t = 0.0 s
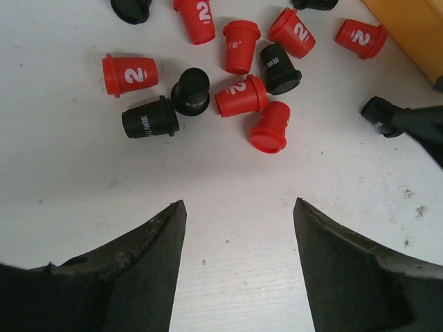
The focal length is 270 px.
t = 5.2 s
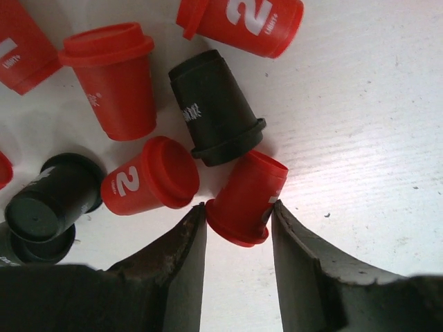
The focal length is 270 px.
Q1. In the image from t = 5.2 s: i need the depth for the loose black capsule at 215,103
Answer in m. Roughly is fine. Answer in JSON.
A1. {"value_m": 0.11}

